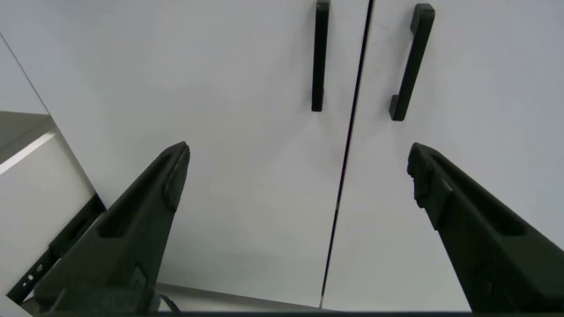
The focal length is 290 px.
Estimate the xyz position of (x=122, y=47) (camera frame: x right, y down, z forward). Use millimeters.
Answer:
(-175, -122, 318)

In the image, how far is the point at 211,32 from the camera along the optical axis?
0.964ft

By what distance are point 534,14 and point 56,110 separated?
0.526 m

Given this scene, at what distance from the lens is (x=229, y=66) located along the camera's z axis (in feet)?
1.014

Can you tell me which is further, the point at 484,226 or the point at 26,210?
the point at 26,210

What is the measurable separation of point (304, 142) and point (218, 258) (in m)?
0.304

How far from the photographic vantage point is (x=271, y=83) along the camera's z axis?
30.6 centimetres

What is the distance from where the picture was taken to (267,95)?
1.035ft

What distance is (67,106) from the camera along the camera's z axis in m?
0.378

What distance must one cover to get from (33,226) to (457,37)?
0.552 metres

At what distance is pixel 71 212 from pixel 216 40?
0.371 metres

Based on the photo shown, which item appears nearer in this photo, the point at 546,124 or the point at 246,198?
the point at 546,124

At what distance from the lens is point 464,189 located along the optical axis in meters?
0.097

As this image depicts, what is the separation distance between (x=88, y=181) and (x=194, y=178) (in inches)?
8.11

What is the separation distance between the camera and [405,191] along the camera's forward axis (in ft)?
1.166

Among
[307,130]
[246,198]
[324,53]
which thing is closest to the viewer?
[324,53]

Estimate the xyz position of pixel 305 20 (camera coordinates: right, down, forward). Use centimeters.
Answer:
(2.2, -12.6, 26.5)

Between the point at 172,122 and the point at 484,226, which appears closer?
the point at 484,226

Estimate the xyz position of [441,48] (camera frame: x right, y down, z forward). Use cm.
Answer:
(14.3, -9.8, 25.6)

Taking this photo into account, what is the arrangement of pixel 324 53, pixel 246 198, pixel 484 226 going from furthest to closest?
pixel 246 198, pixel 324 53, pixel 484 226

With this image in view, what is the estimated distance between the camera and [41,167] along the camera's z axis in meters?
0.402

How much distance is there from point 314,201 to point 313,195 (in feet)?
0.037

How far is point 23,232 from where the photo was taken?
0.383 meters
